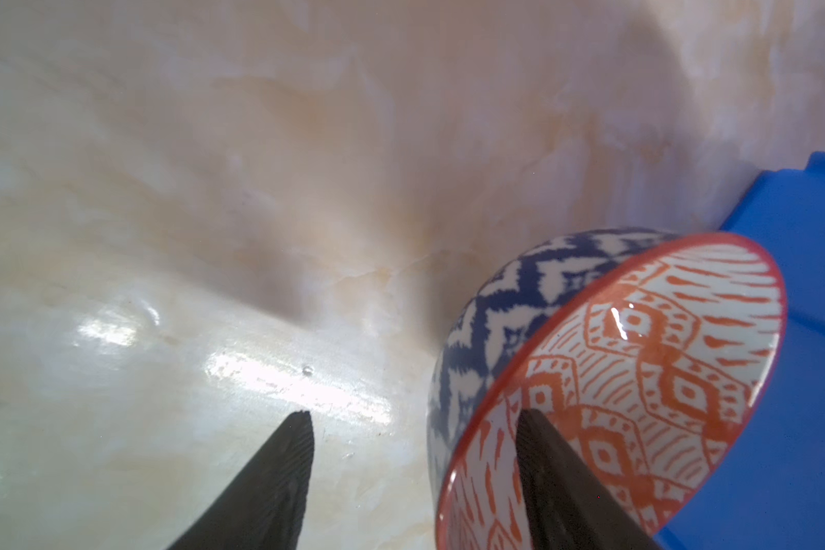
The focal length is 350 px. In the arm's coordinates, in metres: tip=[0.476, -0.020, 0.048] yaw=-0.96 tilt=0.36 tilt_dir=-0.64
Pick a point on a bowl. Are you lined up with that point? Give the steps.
Bowl: pixel (621, 331)
Going straight down, the gripper lands at: (406, 439)
Error right in the image ~ 0.093 m
Error up in the image ~ 0.003 m
Image right, in the arm's axes = (cos(yaw), sin(yaw)) = (cos(-0.96), sin(-0.96)) = (0.574, -0.819)
Image up, in the arm's axes = (-sin(yaw), cos(yaw)) = (0.819, 0.574)
Move = error right * image right + error up * image up = 0.093 * (0.574, -0.819) + 0.003 * (0.819, 0.574) = (0.056, -0.074) m
Target = tip + move = (0.476, -0.020) + (0.056, -0.074) = (0.532, -0.094) m
Distance to move = sqrt(0.056**2 + (-0.074)**2) = 0.093 m
Lined up (within 0.02 m)? 0.093 >= 0.02, so no
